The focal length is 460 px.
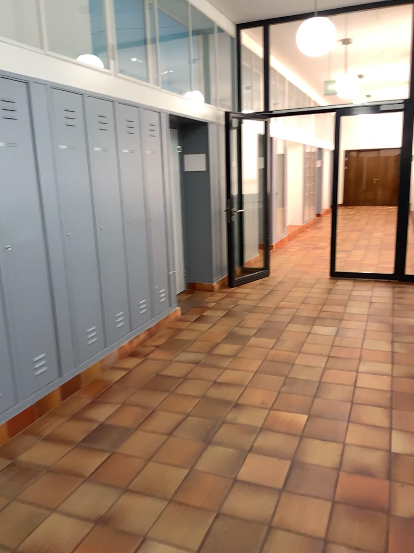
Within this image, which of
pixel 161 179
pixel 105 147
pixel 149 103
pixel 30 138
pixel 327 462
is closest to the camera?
pixel 327 462

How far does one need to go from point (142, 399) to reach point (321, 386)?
1.32 m

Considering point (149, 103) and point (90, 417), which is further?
point (149, 103)

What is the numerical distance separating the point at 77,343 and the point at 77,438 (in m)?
0.85

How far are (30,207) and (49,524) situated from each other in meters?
1.84

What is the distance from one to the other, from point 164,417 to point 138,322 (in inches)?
58.2

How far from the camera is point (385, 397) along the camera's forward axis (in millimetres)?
3232

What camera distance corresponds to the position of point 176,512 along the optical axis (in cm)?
219

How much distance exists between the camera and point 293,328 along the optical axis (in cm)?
467

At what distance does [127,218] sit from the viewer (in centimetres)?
412

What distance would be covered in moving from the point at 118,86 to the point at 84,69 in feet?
1.56

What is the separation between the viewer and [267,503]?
222cm

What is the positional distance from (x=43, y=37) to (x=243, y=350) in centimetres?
305

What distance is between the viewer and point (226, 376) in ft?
11.9

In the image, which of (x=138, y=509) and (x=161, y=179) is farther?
(x=161, y=179)

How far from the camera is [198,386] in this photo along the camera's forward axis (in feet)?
11.4

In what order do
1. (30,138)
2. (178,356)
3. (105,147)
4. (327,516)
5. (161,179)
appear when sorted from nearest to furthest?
(327,516), (30,138), (105,147), (178,356), (161,179)

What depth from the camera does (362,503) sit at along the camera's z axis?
2.20 m

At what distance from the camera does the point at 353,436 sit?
109 inches

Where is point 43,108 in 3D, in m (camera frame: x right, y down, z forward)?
(-1.08, -1.07, 3.04)

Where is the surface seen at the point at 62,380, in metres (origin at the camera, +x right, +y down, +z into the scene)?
(-1.05, 0.80, 3.37)

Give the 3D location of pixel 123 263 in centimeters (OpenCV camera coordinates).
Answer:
(-74, -6, 409)

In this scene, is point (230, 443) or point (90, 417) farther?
point (90, 417)
